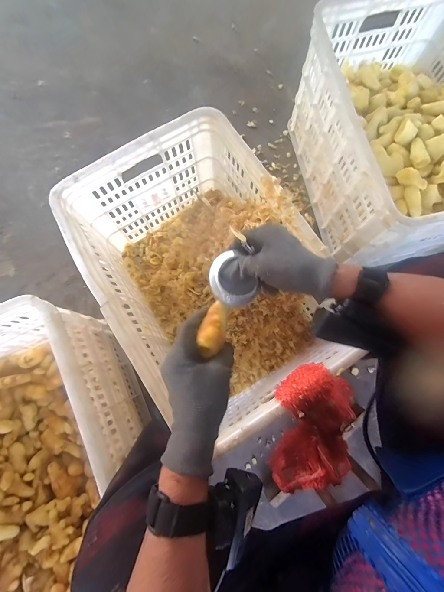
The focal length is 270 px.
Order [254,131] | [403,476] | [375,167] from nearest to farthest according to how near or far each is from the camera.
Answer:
[403,476]
[375,167]
[254,131]

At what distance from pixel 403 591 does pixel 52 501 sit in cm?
63.5

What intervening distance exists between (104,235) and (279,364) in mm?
523

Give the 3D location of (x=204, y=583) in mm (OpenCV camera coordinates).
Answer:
(-15, 245, 229)

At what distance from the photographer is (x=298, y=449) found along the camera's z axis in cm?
40.7

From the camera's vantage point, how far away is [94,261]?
478 mm

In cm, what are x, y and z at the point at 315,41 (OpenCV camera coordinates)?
(19.6, -53.3, 56.4)

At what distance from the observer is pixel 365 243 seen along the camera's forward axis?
0.56m

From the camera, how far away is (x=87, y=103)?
85.4cm

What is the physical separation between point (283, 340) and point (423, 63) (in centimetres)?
78.7

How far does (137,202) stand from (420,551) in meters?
0.67

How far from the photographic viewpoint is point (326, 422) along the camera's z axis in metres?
0.40

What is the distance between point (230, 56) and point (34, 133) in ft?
2.19

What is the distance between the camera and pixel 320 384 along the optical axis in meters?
0.39

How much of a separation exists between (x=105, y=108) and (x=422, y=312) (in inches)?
39.78

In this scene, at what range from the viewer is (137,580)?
211mm

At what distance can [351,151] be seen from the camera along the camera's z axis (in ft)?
1.75

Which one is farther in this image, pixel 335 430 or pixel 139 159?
pixel 139 159

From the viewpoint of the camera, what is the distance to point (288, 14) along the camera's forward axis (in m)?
0.91

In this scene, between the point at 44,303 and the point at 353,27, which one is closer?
the point at 44,303

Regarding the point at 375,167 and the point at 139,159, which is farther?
the point at 139,159

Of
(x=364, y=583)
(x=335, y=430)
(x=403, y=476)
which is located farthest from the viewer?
(x=335, y=430)

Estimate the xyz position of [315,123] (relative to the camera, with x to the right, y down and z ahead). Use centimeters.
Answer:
(22.9, -42.2, 65.9)
